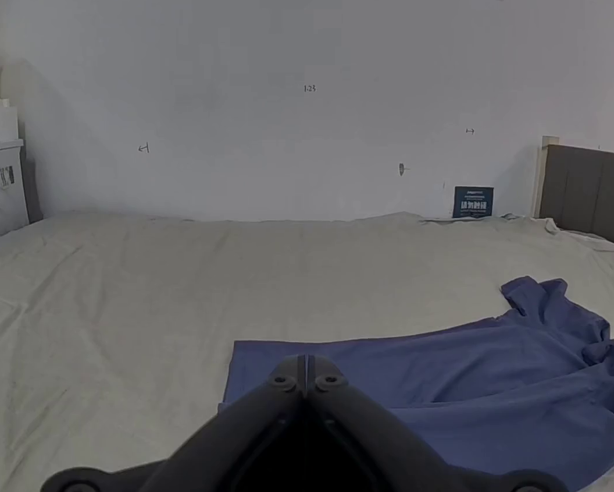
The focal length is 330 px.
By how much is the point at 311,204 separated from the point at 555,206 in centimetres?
91.7

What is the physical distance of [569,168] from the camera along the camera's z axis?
88.3cm

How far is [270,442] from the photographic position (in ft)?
0.242

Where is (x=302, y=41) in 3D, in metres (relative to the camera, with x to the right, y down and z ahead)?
(-0.015, -0.711, 1.004)

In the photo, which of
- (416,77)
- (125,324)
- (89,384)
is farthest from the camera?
(416,77)

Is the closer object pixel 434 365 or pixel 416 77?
pixel 434 365

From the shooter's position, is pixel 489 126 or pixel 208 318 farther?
pixel 489 126

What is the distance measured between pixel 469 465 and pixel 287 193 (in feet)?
3.408

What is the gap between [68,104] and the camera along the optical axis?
3.503 ft

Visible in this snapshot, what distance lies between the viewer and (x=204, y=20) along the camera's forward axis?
972 millimetres

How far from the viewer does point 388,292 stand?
619mm

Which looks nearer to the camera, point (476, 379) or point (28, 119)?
point (476, 379)

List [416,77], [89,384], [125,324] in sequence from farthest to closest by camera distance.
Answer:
[416,77] > [125,324] > [89,384]

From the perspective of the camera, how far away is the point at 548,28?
92.9 centimetres

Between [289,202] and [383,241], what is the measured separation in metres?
0.432

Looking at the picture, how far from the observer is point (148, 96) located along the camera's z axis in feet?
3.503

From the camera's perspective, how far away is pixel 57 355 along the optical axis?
0.390m

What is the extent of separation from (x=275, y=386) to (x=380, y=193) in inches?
45.37

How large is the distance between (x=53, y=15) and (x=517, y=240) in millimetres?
2024

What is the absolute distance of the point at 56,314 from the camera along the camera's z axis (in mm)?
483

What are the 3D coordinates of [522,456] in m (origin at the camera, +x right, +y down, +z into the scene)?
(0.232, 0.236, 0.264)

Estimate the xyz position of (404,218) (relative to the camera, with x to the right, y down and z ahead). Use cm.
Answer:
(34.3, -9.5, 112.5)

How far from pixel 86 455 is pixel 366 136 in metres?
1.149
